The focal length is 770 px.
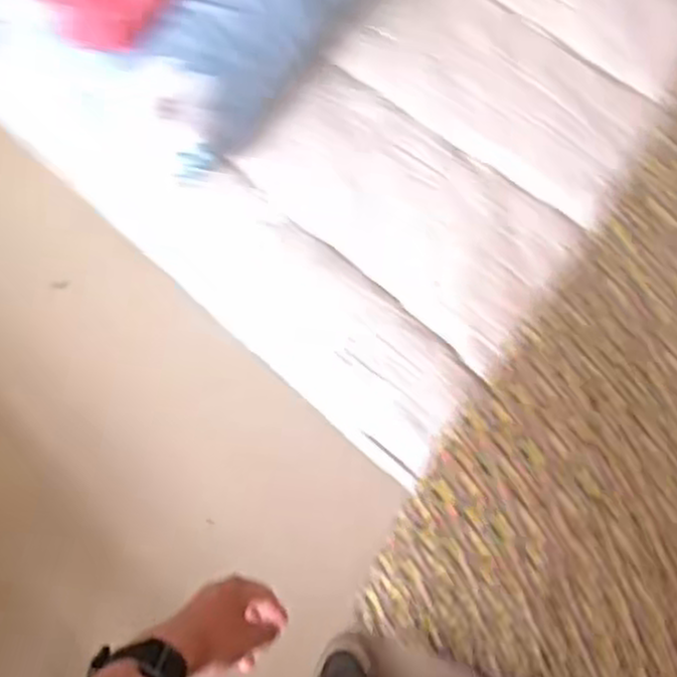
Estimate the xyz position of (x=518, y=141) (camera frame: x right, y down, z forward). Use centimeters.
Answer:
(24.0, -26.2, 99.2)

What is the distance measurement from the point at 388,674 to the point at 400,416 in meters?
0.501

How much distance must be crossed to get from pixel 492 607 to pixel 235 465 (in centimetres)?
79.4

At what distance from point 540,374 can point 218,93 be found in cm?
52.8

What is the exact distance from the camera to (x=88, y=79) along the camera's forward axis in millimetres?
996

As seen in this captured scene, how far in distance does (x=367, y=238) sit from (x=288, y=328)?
15.6 centimetres

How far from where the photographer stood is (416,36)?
1069mm

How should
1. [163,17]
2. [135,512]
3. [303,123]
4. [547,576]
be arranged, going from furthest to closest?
[135,512], [303,123], [163,17], [547,576]

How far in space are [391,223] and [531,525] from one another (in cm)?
41.1

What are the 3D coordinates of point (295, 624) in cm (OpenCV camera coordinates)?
(-7.4, 50.9, 148.0)

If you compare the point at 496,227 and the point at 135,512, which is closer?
the point at 496,227

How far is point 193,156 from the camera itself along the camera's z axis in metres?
0.996

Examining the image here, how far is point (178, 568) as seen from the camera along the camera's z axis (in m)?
1.478

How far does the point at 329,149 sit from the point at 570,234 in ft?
1.119

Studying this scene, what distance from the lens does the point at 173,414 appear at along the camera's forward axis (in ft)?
5.098

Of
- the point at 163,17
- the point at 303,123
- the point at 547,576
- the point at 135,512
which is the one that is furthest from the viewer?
the point at 135,512

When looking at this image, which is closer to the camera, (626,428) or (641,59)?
(626,428)

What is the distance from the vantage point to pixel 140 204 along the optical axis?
3.495 ft

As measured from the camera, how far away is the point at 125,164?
1.036m

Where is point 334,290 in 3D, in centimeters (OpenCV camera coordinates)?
(-0.4, -6.5, 100.7)

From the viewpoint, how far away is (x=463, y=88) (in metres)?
1.032

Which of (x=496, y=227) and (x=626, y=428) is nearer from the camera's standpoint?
(x=626, y=428)

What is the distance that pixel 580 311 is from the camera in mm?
875
